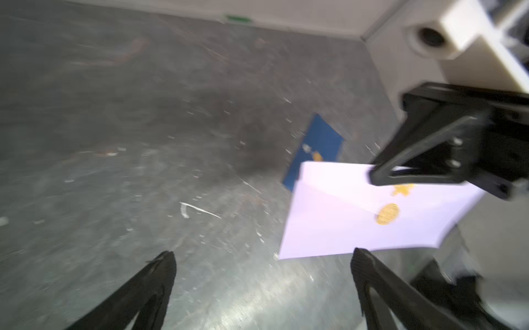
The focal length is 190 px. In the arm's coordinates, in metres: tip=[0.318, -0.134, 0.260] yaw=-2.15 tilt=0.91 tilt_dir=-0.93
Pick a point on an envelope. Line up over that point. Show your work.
Envelope: pixel (357, 225)
Where the gripper would land: (204, 241)
Error right in the picture ≈ 0.128 m
Error up in the picture ≈ 0.020 m
Picture right, in the arm's axes = (cos(yaw), sin(yaw)) = (cos(-2.15), sin(-2.15)) = (-0.547, -0.837)
Picture up, in the arm's axes = (-sin(yaw), cos(yaw)) = (0.837, -0.547)
Move = error right × picture right + error up × picture up = 0.128 × (-0.547, -0.837) + 0.020 × (0.837, -0.547) = (-0.053, -0.118) m
Goal = tip + move = (0.318, -0.134) + (-0.053, -0.118) = (0.265, -0.252) m
Length of the move = √((-0.053)² + (-0.118)²) = 0.129 m
Lined up to begin with (within 0.02 m)? 0.129 ≥ 0.02, so no
